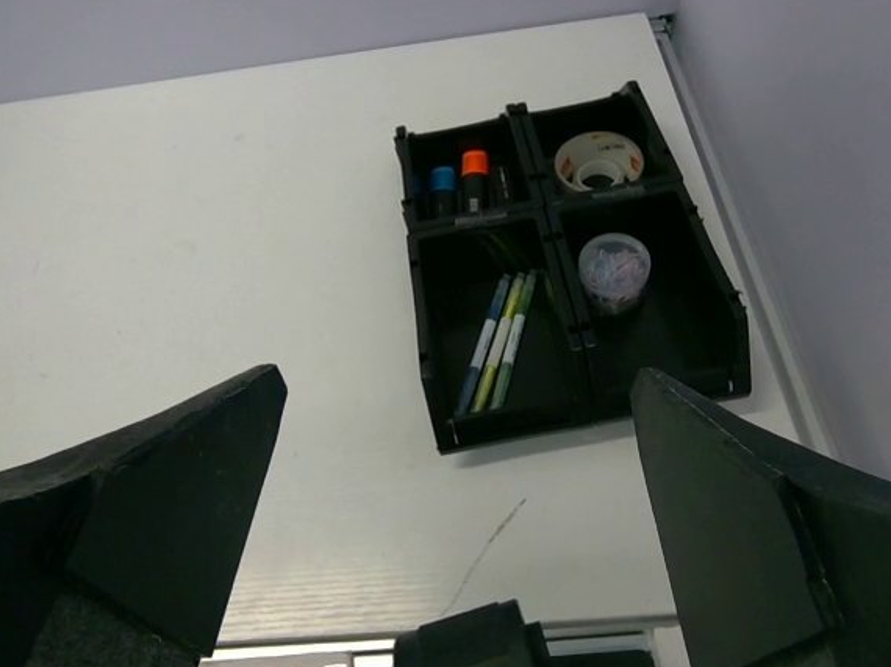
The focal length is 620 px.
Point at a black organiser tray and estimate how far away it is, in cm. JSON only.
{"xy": [580, 356], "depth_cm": 44.8}
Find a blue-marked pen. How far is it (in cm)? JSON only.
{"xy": [483, 344], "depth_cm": 53.5}
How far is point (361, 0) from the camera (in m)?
0.77
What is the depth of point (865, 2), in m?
0.39
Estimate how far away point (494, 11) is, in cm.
78.5
